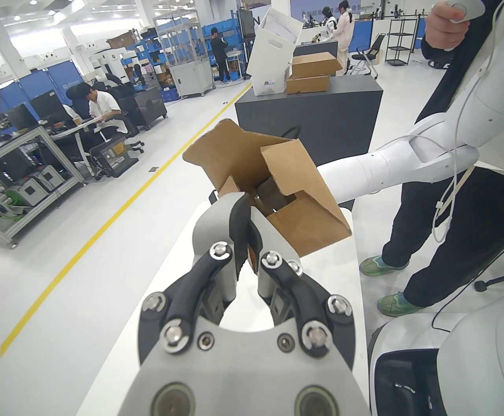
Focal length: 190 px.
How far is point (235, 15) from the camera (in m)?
5.249
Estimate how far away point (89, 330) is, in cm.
116.1
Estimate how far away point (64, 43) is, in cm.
475.7
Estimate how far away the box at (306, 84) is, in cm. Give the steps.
Physical span ≈ 21.1 cm
Edge pixels: (286, 85), (329, 83)
Span in the image = √((329 − 286)² + (85 − 83)²) = 43 px
Depth = focal length × physical span / span in the image = 190 × 21.1 / 43 = 93.2 cm
